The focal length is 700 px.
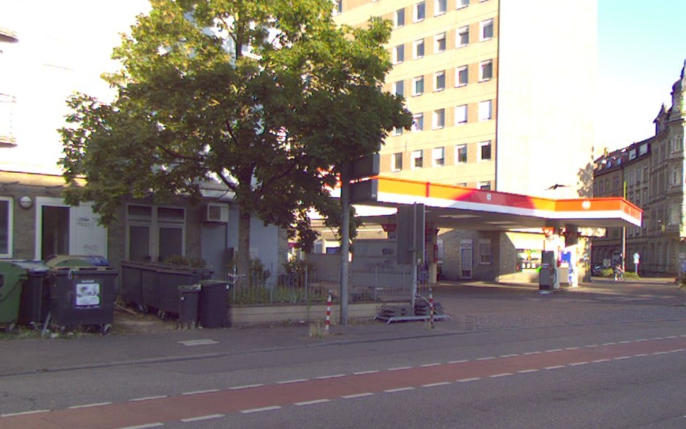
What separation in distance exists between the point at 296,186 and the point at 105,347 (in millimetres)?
7490

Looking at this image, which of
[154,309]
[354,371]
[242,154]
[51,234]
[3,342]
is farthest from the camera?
[51,234]

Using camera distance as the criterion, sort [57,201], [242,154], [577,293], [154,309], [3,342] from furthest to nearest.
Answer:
[577,293] > [57,201] > [154,309] > [242,154] > [3,342]

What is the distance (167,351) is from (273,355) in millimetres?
1926

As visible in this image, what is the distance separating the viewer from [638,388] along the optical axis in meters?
8.80

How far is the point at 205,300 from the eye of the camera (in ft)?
52.3

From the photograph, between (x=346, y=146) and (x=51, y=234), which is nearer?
(x=346, y=146)

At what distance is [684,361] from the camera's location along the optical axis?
447 inches

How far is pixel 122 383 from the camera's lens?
9.12m

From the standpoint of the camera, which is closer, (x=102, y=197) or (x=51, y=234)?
(x=102, y=197)

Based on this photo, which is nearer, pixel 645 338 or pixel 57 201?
pixel 645 338

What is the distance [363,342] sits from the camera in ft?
46.8

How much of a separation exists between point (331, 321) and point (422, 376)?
25.4ft

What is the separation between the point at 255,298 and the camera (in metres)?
16.9

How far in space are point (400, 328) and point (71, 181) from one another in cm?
1048

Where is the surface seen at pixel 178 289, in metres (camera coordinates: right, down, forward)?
(-3.82, 1.68, 16.23)

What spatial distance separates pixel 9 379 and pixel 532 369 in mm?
7523

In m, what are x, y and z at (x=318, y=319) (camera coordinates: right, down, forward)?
(-0.61, 2.52, 17.44)

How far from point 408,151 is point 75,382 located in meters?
47.2

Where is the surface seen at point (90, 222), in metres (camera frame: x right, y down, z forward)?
(-7.39, 0.23, 20.60)

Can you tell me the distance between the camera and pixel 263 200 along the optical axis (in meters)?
21.0

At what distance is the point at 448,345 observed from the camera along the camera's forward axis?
44.8 feet

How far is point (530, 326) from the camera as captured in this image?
1815 centimetres
